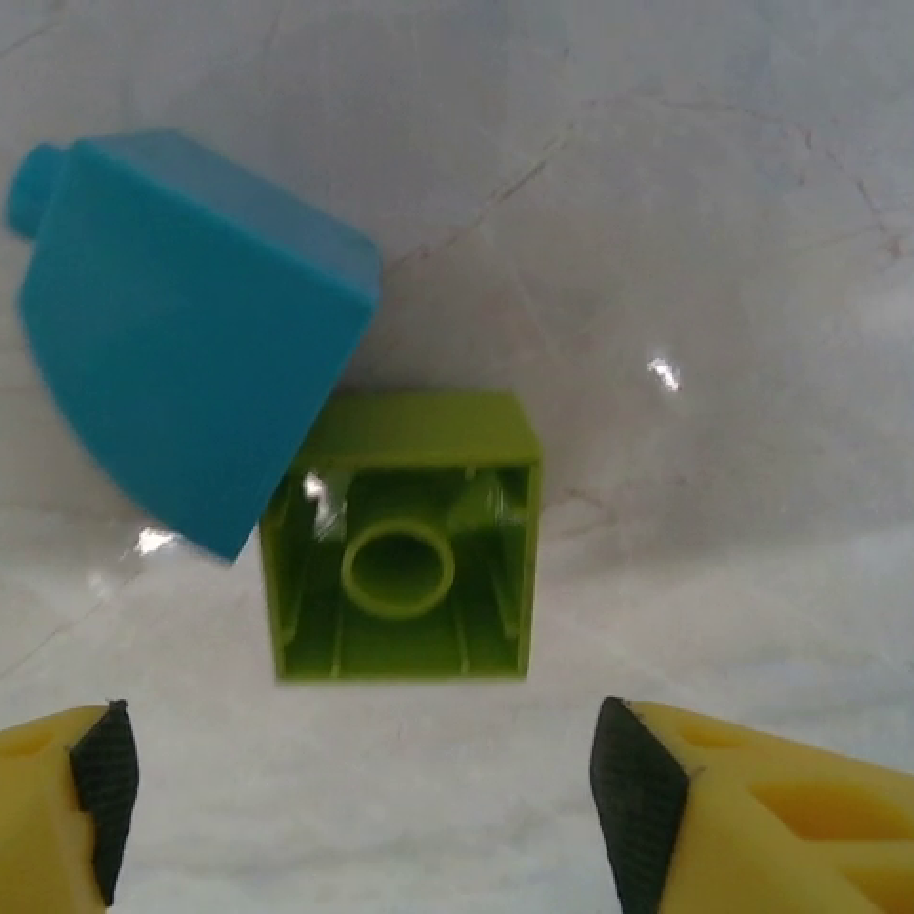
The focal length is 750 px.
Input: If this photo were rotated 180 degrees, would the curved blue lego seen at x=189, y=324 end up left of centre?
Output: no
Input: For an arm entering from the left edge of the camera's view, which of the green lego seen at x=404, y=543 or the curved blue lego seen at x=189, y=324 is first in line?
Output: the curved blue lego
